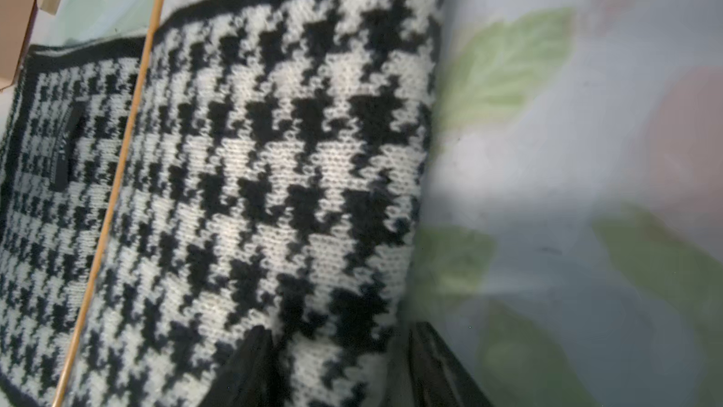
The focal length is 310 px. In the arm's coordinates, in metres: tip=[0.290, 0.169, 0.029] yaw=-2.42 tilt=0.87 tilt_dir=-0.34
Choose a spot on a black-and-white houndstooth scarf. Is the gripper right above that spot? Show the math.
Black-and-white houndstooth scarf: pixel (265, 213)
Spot straight below the gripper: (334, 336)
Gap right in the image ≈ -0.024 m
Gap up in the image ≈ 0.035 m
Image right, in the arm's axes = (cos(yaw), sin(yaw)) = (cos(-2.42), sin(-2.42)) = (-0.751, -0.661)
Image up, in the arm's axes = (-sin(yaw), cos(yaw)) = (0.661, -0.751)
Move = gap right × image right + gap up × image up = -0.024 × (-0.751, -0.661) + 0.035 × (0.661, -0.751) = (0.041, -0.010) m
New position = tip + move = (0.290, 0.169) + (0.041, -0.010) = (0.331, 0.159) m
Length of the move = √(0.041² + (-0.010)²) = 0.042 m
Lined up (within 0.02 m)? 0.042 ≥ 0.02, so no
